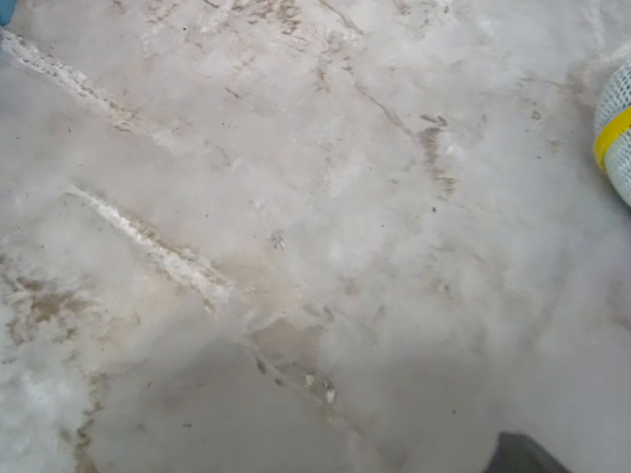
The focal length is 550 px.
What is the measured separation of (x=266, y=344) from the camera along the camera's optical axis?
16.6 cm

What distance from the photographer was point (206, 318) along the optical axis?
16.7 cm

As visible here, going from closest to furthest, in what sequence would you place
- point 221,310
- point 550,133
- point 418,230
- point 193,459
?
point 193,459 → point 221,310 → point 418,230 → point 550,133

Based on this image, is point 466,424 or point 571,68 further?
point 571,68

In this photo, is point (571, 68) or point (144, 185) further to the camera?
point (571, 68)

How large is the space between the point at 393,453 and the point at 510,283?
63 millimetres

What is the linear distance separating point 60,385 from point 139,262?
4.0 centimetres

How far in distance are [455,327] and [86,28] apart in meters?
0.184

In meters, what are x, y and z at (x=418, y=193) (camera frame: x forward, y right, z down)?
(0.198, 0.034, -0.015)

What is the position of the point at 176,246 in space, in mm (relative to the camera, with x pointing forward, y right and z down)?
(177, -46, 3)

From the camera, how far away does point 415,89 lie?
22.3 cm

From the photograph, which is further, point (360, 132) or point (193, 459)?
point (360, 132)

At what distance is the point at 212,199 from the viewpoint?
18.7 cm

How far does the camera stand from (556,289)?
0.613 feet

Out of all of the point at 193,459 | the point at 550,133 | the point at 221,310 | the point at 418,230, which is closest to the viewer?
the point at 193,459

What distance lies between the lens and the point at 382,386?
165 mm

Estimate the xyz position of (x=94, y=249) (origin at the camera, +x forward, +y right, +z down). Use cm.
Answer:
(17.3, -7.3, 0.4)

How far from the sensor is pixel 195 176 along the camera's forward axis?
7.50 inches

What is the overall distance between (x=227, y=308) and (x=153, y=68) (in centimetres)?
10.4

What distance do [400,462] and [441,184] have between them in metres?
0.087

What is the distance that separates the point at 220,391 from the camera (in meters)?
0.158

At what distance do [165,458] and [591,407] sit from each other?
11.6 centimetres

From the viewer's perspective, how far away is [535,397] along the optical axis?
0.557ft
